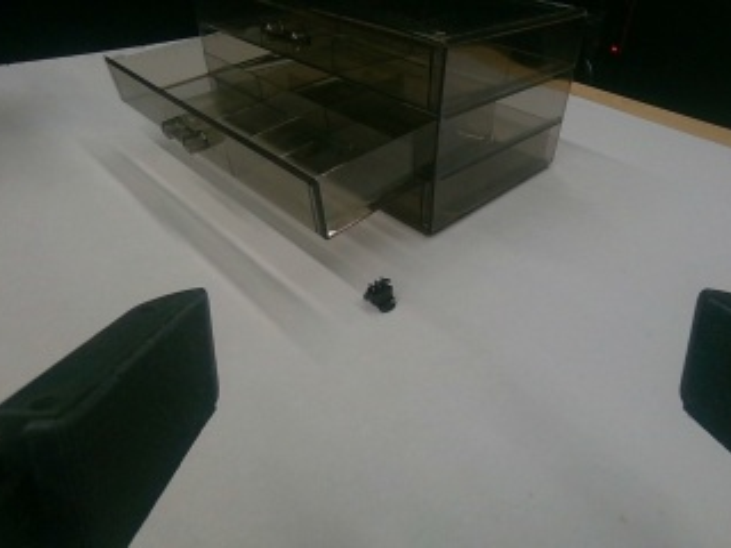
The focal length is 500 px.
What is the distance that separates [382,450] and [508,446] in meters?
0.047

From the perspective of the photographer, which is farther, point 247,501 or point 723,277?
point 723,277

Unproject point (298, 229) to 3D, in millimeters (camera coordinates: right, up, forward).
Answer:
(-39, 26, 292)

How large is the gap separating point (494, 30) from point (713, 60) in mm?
1806

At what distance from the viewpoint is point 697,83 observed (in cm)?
162.0

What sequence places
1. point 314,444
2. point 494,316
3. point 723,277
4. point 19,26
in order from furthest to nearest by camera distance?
point 19,26 > point 723,277 > point 494,316 > point 314,444

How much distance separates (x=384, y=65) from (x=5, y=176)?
0.864ft

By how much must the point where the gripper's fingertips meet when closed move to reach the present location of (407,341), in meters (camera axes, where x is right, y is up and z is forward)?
(0.004, -0.024, 0.111)

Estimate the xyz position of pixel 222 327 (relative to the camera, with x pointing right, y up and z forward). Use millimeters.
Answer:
(-64, -24, 229)

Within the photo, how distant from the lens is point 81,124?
1.329ft

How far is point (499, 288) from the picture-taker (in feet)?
0.823

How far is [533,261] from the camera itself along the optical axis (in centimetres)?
26.7

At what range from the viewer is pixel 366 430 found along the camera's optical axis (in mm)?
187

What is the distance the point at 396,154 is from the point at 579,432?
147 mm

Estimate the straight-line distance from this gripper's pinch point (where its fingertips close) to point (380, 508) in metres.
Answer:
0.089

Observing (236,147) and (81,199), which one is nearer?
(236,147)

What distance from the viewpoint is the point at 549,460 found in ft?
0.581

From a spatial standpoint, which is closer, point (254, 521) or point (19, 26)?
point (254, 521)

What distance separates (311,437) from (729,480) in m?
0.152

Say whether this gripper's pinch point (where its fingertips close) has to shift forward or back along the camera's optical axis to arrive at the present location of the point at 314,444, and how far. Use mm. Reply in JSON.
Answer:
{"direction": "forward", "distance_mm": 71}

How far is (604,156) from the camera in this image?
367mm

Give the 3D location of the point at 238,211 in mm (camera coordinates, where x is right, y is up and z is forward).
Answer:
(-76, 38, 306)

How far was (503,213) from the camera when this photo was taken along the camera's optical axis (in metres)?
0.305

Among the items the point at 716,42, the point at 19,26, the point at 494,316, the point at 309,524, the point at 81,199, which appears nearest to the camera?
the point at 309,524

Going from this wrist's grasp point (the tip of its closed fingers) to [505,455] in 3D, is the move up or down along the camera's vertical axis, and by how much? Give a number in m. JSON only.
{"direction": "down", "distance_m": 0.060}

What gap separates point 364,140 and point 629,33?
1957 mm

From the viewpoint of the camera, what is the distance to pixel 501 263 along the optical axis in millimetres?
266
